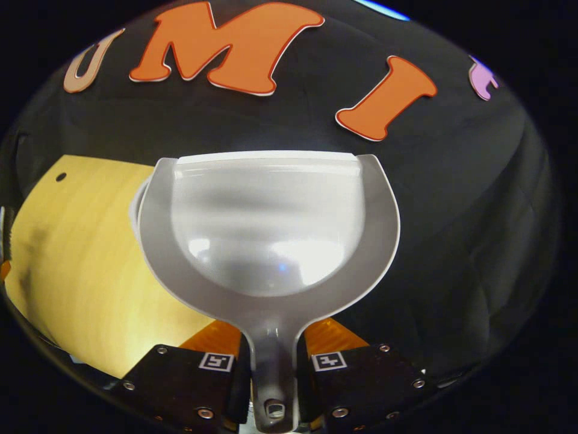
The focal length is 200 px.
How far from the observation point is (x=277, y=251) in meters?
0.15

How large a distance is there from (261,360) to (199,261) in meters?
0.10

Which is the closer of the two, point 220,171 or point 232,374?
point 232,374

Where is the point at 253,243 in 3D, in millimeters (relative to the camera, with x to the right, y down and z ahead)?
(-27, 23, 153)

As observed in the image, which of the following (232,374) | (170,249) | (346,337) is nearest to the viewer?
(232,374)

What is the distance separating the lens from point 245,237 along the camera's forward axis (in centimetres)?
15.3

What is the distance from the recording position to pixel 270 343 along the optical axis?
9.0 cm

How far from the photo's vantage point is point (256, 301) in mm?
128

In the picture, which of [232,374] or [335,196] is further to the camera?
[335,196]

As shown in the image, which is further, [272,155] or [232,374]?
[272,155]

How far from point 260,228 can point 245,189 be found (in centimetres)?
4.0

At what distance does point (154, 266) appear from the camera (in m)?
0.10

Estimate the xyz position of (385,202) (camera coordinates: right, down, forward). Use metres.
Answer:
(0.079, -0.015, 0.150)

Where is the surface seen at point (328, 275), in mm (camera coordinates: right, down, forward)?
(32, 51, 146)

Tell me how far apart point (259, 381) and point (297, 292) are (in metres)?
0.08

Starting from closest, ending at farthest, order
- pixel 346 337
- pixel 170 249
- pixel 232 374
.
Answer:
pixel 232 374
pixel 346 337
pixel 170 249

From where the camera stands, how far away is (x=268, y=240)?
0.15 meters

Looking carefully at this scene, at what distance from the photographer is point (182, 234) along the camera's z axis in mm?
147

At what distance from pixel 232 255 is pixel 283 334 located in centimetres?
7.9

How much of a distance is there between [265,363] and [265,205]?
5.15 inches

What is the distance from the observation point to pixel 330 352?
7.4 centimetres

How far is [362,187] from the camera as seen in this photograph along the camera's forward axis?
17.1 centimetres

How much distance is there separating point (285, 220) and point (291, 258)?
0.114 feet
